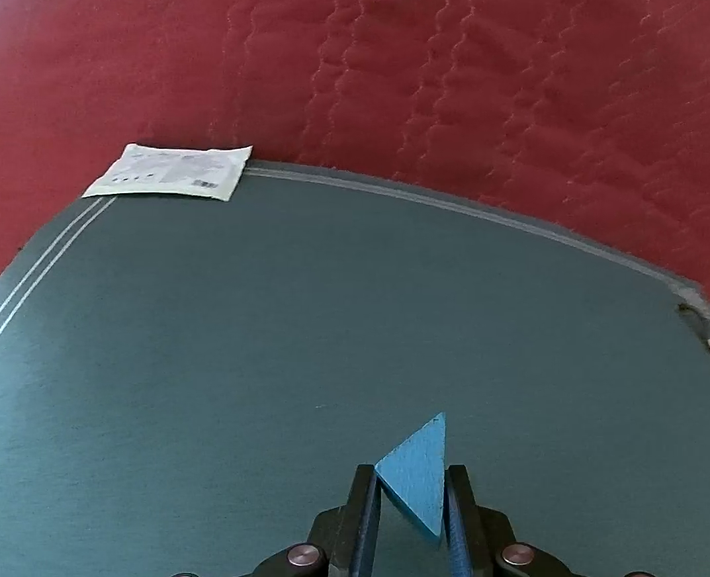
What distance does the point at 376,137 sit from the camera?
0.397 metres

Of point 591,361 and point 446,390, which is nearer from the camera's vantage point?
point 446,390

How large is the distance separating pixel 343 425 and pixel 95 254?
20.8 centimetres

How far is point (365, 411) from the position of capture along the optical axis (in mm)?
182

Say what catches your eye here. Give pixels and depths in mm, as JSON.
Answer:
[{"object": "dark teal table mat", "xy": [215, 369], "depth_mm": 186}, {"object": "red quilted cover", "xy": [446, 51], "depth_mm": 347}, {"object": "pale printed paper packet", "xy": [172, 172], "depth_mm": 340}, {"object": "flat blue triangular block", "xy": [418, 480], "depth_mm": 98}]

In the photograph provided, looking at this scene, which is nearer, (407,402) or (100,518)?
(100,518)

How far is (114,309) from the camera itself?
205 mm

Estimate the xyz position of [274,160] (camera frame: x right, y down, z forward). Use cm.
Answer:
(-8.4, -13.4, 40.7)

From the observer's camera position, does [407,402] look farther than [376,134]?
No

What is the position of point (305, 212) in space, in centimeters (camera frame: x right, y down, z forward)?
(-4.0, -6.1, 32.5)

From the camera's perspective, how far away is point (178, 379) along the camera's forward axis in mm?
177

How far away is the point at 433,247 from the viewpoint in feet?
1.051

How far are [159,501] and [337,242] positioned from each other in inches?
8.31

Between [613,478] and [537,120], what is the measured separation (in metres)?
0.355

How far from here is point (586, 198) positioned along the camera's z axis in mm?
417

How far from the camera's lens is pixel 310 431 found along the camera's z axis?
0.168m

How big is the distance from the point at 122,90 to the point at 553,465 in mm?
504

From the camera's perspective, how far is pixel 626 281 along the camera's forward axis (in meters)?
0.376
